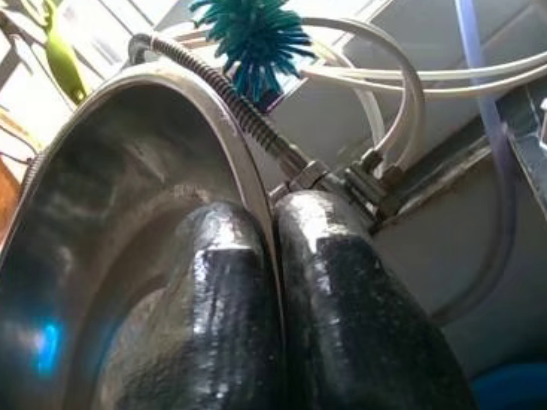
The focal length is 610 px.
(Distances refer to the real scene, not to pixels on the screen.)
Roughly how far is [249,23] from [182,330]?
315mm

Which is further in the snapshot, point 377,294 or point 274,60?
point 274,60

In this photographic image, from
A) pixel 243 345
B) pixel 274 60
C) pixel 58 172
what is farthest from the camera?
pixel 274 60

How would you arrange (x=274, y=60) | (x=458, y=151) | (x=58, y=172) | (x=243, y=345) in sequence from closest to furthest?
(x=243, y=345) < (x=58, y=172) < (x=274, y=60) < (x=458, y=151)

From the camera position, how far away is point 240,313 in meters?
0.064

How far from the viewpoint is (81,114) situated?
18.1 cm

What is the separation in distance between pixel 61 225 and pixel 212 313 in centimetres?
16.6

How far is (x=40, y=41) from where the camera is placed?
0.589 metres

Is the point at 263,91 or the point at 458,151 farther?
the point at 458,151

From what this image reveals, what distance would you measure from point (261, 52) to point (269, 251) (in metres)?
0.289

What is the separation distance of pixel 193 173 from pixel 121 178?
37 mm

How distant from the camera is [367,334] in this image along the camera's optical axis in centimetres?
6.2

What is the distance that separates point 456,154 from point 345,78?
0.103 m

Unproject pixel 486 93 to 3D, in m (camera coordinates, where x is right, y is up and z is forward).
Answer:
(0.137, 0.072, 0.397)

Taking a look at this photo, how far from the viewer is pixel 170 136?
170 millimetres

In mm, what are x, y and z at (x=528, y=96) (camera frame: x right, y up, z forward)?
(190, 81, 460)

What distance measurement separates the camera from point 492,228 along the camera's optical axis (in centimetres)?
49.8

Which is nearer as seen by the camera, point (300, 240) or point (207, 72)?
point (300, 240)

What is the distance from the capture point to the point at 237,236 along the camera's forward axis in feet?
0.255

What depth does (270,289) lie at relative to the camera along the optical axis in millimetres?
72

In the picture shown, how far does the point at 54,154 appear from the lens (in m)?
0.196

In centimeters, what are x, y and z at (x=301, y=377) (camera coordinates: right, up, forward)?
(0.3, -1.9, 6.4)

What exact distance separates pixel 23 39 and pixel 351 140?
370 mm
